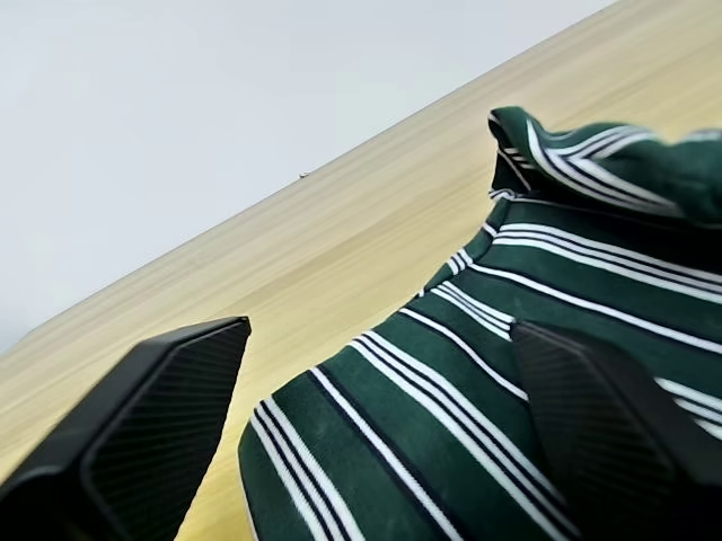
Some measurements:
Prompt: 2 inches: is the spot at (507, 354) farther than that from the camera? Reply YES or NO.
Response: YES.

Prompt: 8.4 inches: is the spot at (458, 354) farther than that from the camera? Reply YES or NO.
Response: NO.

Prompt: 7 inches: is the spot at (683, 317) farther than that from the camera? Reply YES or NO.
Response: NO.

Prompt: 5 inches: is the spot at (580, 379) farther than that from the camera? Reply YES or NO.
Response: NO.

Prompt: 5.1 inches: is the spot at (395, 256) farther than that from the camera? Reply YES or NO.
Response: YES.

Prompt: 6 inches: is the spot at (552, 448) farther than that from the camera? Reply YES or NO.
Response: NO.

